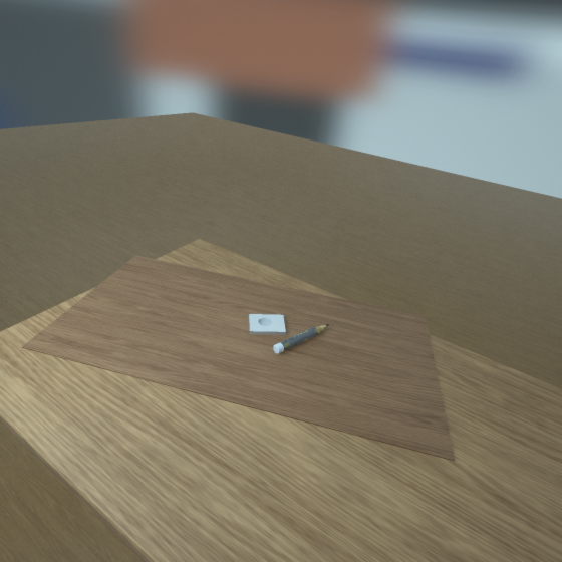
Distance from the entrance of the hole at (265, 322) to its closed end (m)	0.006 metres
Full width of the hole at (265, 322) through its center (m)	0.024 metres
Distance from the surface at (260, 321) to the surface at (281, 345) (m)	0.085 metres
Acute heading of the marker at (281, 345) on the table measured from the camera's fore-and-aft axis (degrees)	48 degrees
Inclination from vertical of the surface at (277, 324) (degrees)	90 degrees
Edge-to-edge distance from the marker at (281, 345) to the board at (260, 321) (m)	0.018 metres
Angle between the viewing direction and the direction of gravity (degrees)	57 degrees
